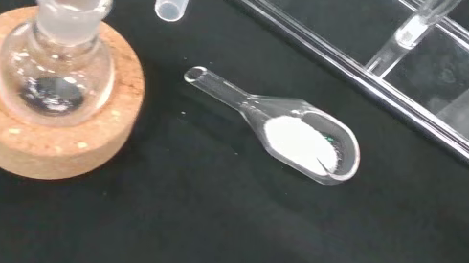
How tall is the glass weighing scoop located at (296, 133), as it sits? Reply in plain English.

I'd say 25 millimetres.

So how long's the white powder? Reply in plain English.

46 millimetres end to end.

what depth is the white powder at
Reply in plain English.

It's roughly 322 millimetres from the lens.

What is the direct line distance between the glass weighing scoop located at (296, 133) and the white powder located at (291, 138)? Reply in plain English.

Estimated: 4 millimetres.

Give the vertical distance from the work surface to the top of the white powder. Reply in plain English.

Its top is 19 millimetres up.

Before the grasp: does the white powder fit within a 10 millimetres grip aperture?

no

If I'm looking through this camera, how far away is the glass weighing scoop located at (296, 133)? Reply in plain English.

About 322 millimetres from the camera.

